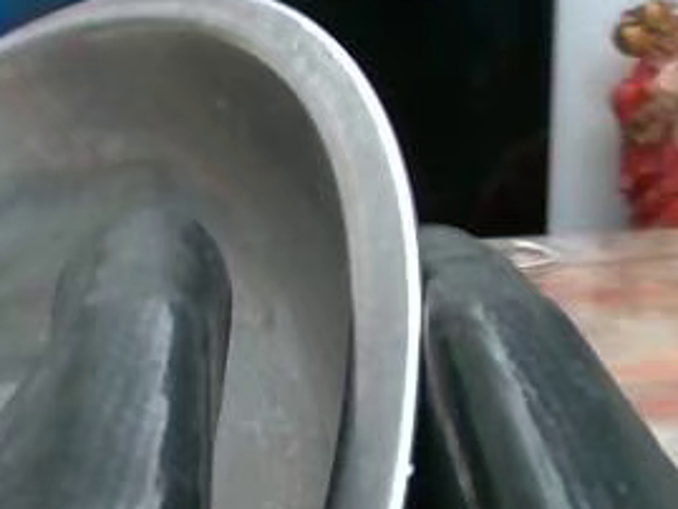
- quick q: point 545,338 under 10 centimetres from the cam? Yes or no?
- yes
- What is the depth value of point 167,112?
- Roughly 16.3 centimetres.
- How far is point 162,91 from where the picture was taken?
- Roughly 16.2 centimetres.
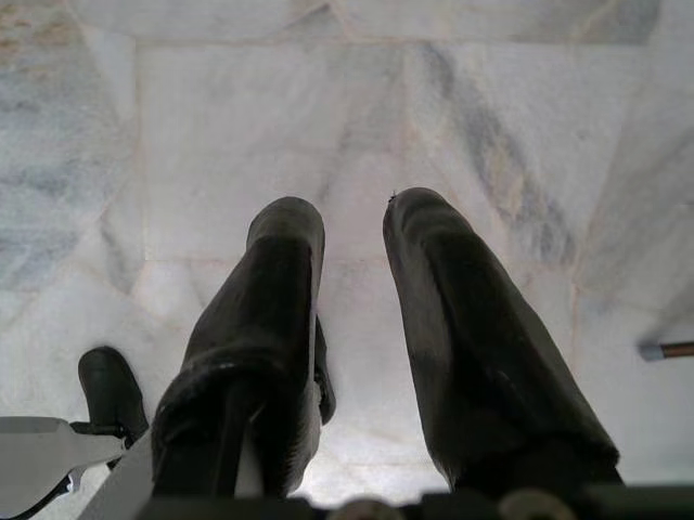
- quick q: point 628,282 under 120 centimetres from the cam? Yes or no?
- yes
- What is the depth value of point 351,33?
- Roughly 60.6 centimetres.
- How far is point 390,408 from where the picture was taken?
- Roughly 61.8 centimetres.
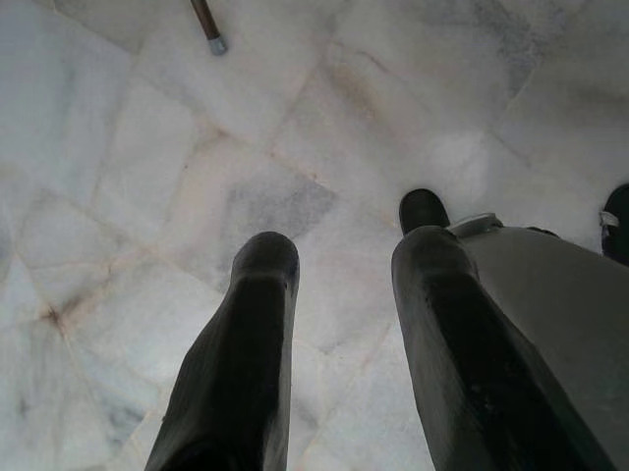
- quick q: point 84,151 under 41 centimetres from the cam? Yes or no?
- no
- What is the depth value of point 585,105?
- Roughly 52.3 centimetres.
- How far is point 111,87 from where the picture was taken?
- Roughly 63.0 centimetres.
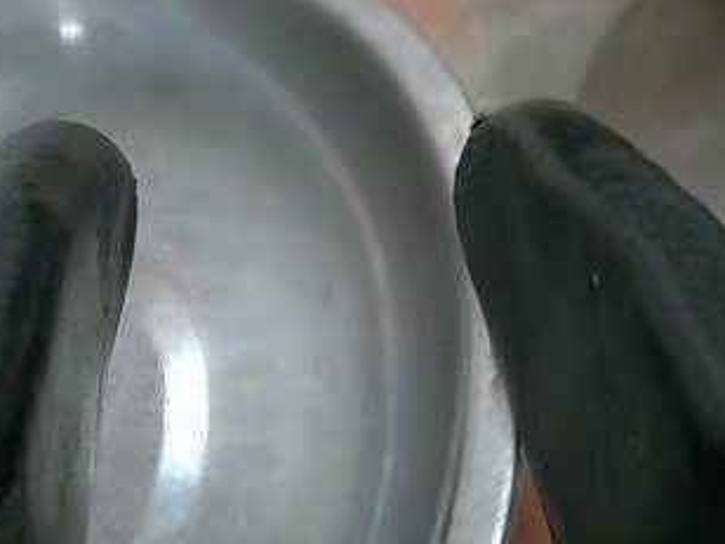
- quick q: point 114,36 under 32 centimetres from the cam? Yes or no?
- yes
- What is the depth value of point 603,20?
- Roughly 15.2 centimetres.
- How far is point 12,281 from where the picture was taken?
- Roughly 6.2 centimetres.
